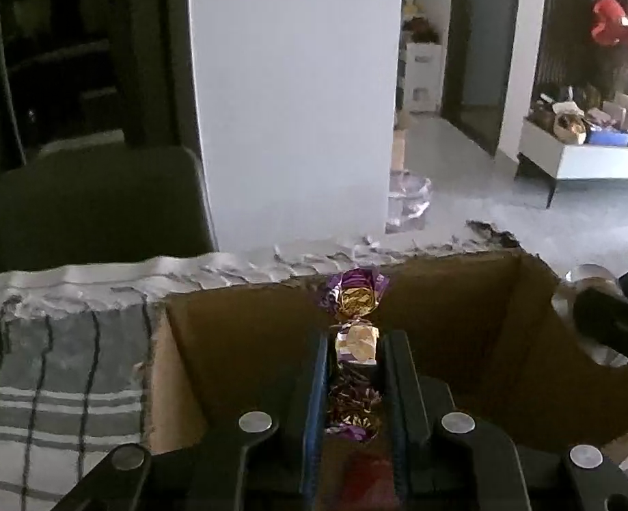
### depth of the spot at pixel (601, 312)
About 4.7 in

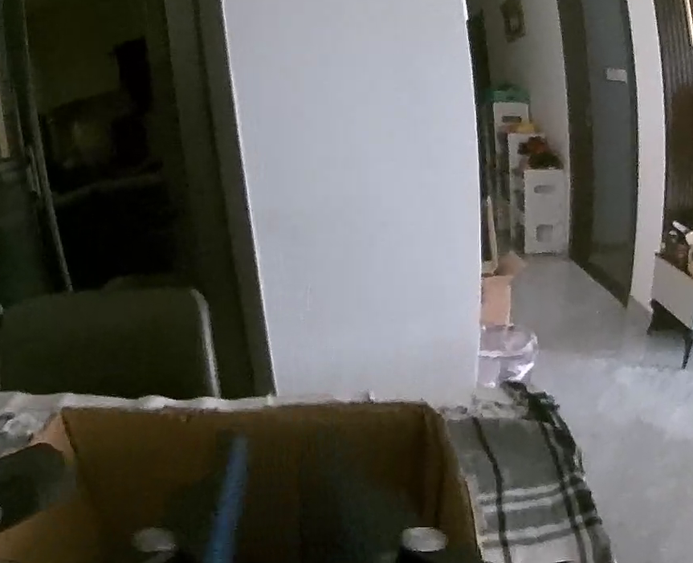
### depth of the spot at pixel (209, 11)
About 42.7 in

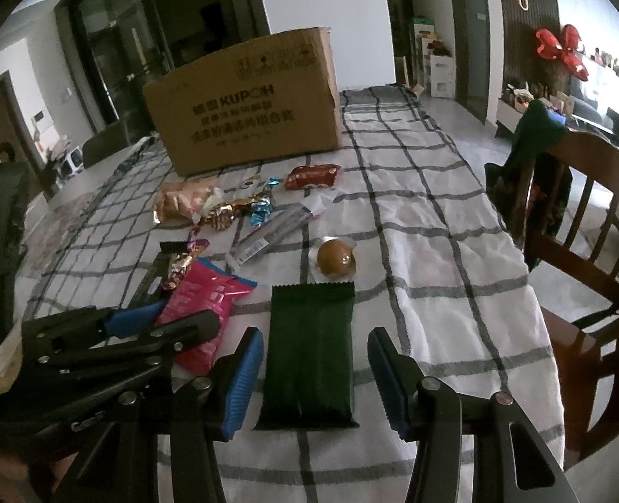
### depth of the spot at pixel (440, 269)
About 6.3 in

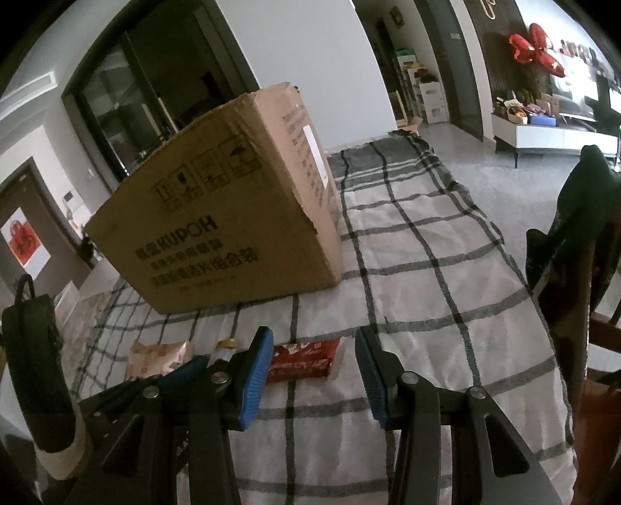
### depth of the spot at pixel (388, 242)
About 8.1 in

